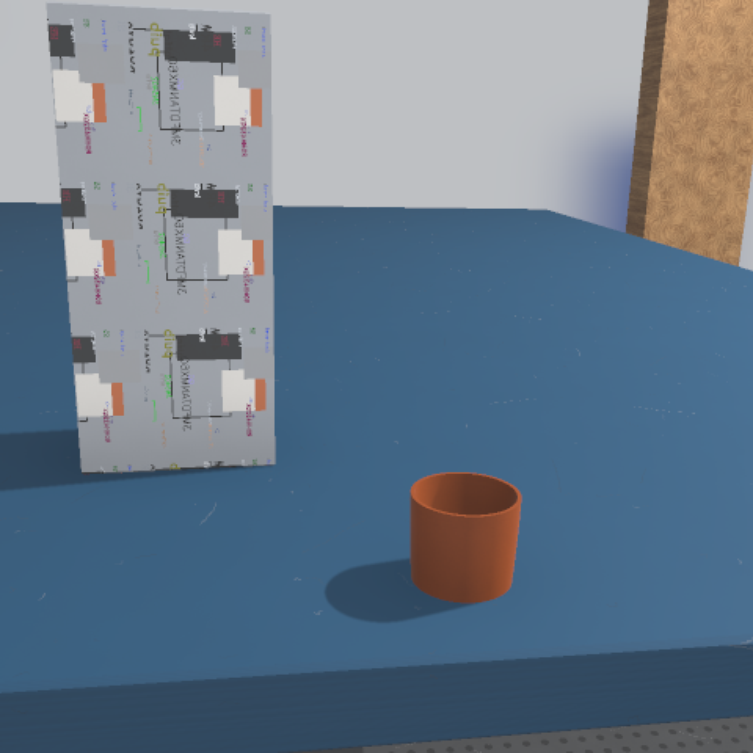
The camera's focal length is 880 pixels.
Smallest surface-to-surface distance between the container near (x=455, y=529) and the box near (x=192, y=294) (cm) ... 10 centimetres
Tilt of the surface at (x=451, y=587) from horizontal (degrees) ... 87°
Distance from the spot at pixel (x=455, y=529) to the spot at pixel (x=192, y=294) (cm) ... 16 centimetres
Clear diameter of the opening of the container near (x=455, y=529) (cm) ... 3 centimetres
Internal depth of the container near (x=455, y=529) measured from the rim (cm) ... 2 centimetres
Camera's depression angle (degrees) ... 16°
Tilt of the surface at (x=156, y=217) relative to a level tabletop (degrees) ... 90°
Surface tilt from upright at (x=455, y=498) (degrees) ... 2°
